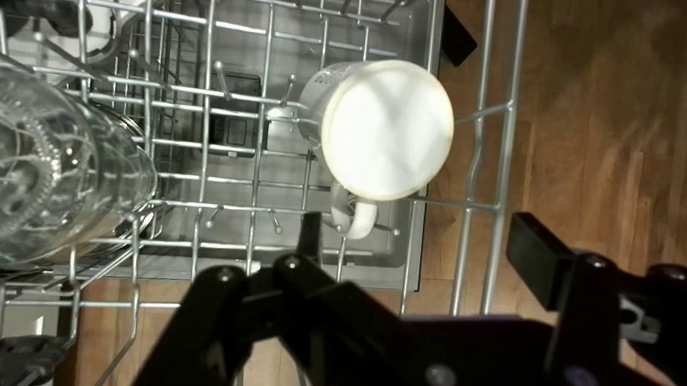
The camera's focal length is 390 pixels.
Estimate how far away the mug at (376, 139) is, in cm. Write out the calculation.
Physical size ≈ 8.2 cm
Endpoints: (321, 160), (452, 111)
Apparent size = √((452 − 321)² + (160 − 111)²) = 140 px
Depth = focal length × physical size / apparent size = 390 × 8.2 / 140 = 22.8 cm
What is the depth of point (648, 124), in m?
1.102
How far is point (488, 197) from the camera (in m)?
1.009
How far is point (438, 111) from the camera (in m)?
0.227
